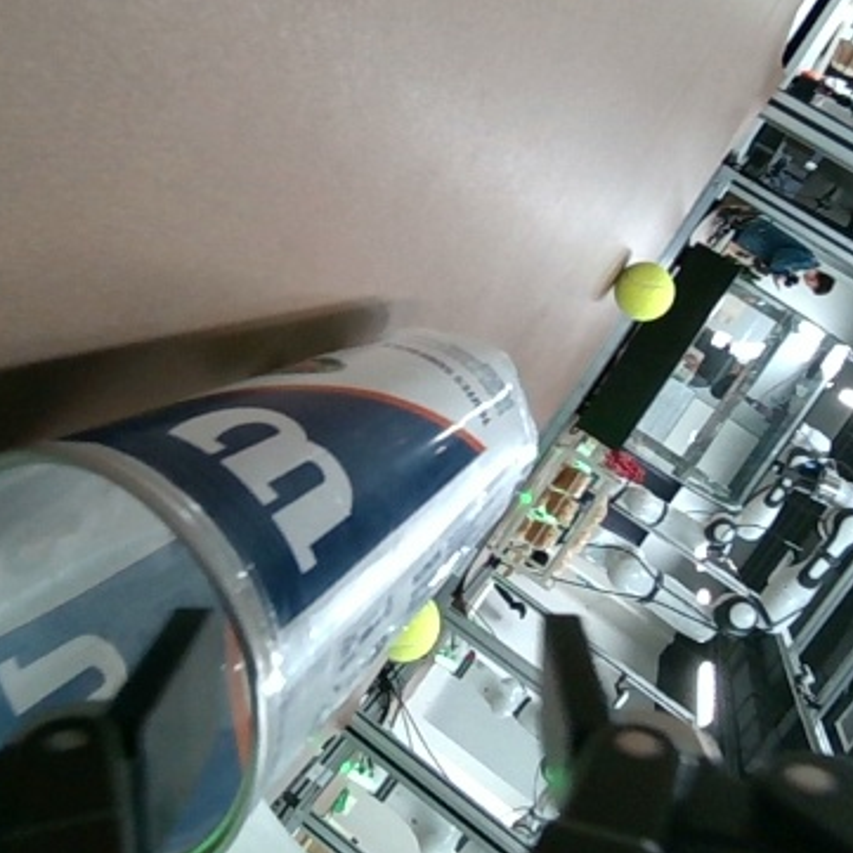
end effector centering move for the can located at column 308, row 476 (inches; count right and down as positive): (-0.5, -1.4)
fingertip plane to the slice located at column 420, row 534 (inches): no slice in view
